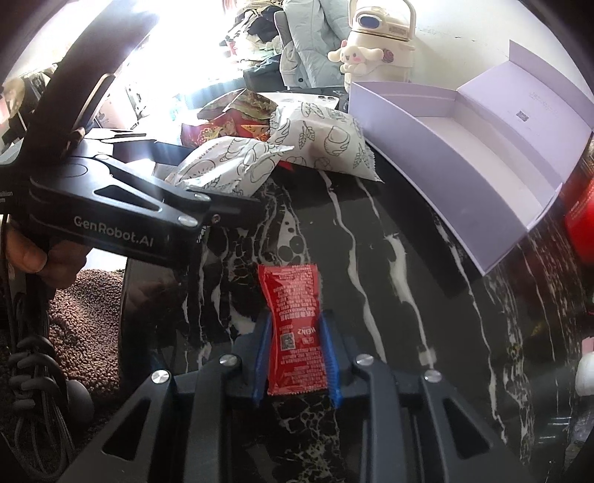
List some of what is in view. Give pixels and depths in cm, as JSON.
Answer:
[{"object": "black marble table", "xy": [390, 260], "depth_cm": 14.9}, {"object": "red ketchup sachet", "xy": [293, 327], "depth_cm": 11.7}]

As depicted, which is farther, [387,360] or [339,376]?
[387,360]

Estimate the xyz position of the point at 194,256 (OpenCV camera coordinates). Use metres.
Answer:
(-0.075, 0.000, 0.160)

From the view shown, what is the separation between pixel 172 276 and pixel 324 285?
0.110m

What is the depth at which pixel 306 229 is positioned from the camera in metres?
0.165

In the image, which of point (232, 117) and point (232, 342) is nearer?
point (232, 342)

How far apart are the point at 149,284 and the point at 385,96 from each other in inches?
12.71

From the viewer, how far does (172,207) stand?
0.089 meters

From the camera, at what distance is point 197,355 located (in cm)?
12.3

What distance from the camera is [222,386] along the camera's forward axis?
0.062m

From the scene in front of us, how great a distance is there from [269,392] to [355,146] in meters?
0.182

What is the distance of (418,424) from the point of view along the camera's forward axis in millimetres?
50

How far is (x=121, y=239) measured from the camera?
0.236ft

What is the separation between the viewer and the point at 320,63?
22.05 inches

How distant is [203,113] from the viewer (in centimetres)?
19.8

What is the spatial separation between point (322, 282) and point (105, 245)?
0.401ft

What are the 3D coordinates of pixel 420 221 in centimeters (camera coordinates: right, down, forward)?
(10.2, -2.9, 16.4)

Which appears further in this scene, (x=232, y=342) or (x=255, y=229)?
(x=255, y=229)
